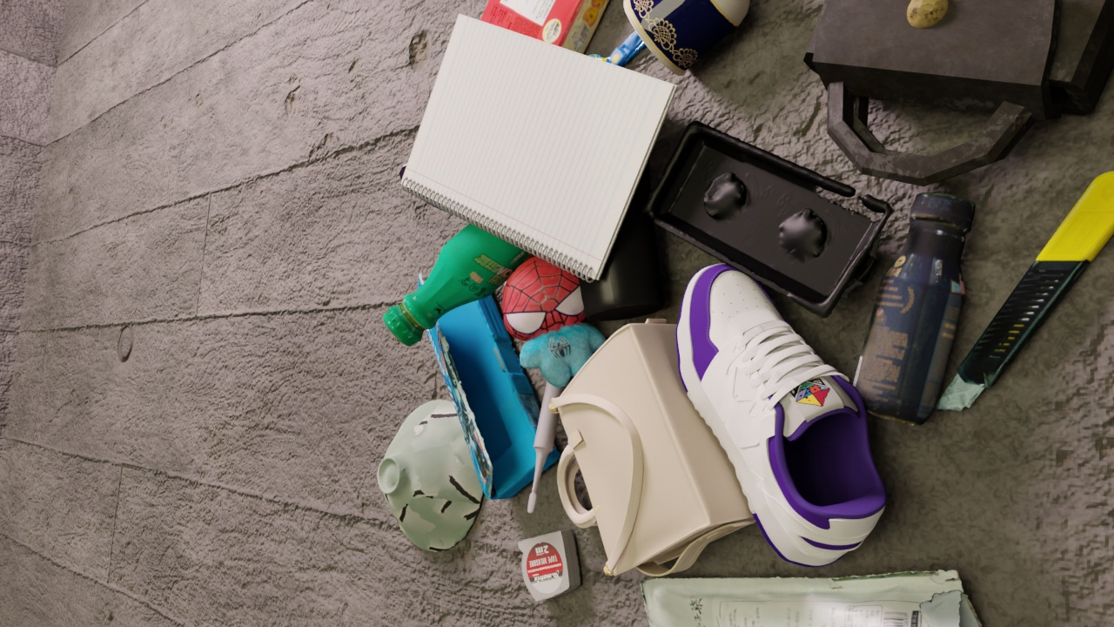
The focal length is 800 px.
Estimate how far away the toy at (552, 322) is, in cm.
76.6
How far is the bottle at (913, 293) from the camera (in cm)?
56.2
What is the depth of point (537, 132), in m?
0.72
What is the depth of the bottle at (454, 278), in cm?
79.8
